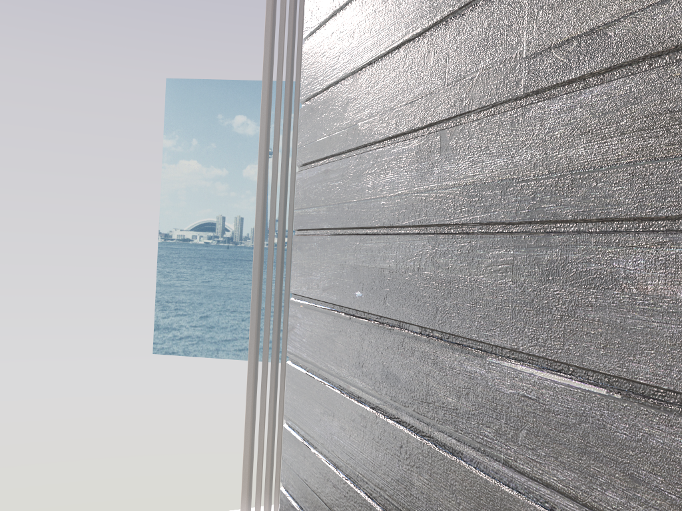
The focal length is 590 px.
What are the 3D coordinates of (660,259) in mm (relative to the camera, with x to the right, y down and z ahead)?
(238, 3, 440)

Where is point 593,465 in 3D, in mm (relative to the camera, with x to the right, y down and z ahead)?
(208, 173, 487)

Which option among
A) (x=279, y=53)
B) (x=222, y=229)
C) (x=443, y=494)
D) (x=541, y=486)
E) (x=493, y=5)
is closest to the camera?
(x=541, y=486)

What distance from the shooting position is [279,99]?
163 centimetres

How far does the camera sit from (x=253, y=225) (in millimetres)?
30935

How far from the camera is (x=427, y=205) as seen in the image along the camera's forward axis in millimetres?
731

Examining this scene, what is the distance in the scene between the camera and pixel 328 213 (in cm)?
101

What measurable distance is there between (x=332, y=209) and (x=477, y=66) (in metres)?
0.41

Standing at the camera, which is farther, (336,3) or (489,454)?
(336,3)

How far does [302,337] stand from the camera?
3.62ft

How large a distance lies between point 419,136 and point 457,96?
0.09 meters

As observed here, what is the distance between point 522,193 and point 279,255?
1.12m

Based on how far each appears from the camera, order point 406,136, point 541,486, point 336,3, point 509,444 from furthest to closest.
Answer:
1. point 336,3
2. point 406,136
3. point 509,444
4. point 541,486

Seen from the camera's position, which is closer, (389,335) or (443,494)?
(443,494)

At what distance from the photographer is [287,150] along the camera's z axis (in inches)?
65.5

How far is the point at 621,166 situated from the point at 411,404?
40 centimetres

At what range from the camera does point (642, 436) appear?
0.45 m

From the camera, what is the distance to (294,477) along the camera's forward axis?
3.64ft

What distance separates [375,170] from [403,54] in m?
0.16

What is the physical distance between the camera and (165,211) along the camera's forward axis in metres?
31.4

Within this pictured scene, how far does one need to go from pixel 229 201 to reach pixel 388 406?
30985mm

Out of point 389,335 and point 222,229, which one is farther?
point 222,229

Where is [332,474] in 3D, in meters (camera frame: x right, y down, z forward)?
(-0.01, 0.35, 0.95)
